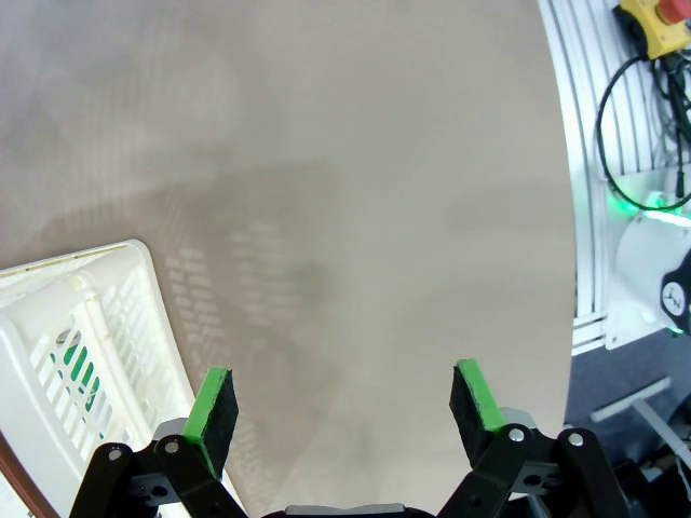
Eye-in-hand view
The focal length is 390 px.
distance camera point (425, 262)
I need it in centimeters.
About 29.3 cm

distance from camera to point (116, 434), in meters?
About 0.227 m

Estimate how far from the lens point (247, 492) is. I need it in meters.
About 0.373 m

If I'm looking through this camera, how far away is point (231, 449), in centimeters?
About 35.3 cm

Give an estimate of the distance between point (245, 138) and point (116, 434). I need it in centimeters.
About 23.3 cm

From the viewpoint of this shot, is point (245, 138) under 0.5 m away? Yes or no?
Yes

